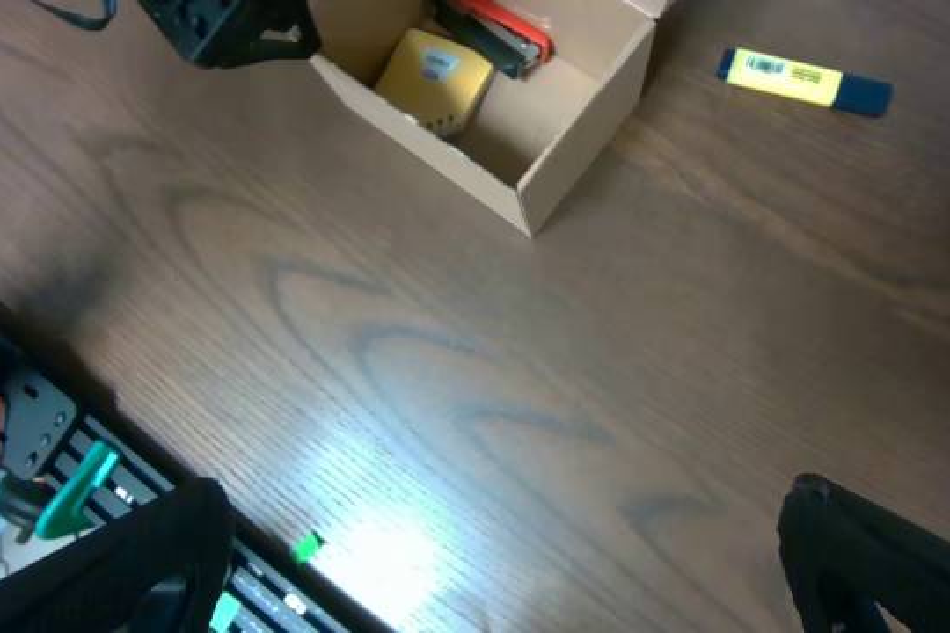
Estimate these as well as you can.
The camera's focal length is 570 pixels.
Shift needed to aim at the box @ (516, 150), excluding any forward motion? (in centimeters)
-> Right: 1.1 cm, then up: 0.4 cm
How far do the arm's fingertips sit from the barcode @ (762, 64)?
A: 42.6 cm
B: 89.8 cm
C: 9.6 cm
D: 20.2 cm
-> A: 42.6 cm
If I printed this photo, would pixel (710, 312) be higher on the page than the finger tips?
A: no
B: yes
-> B: yes
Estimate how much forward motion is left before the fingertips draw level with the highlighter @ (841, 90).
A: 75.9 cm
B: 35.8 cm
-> B: 35.8 cm
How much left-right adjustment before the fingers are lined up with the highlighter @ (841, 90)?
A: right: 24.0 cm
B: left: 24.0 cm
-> A: right: 24.0 cm
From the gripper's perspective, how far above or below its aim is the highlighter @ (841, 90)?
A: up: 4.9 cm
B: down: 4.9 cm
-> A: up: 4.9 cm
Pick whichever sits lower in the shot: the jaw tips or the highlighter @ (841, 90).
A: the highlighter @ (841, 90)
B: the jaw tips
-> B: the jaw tips
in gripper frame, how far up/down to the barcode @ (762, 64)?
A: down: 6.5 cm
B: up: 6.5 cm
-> B: up: 6.5 cm
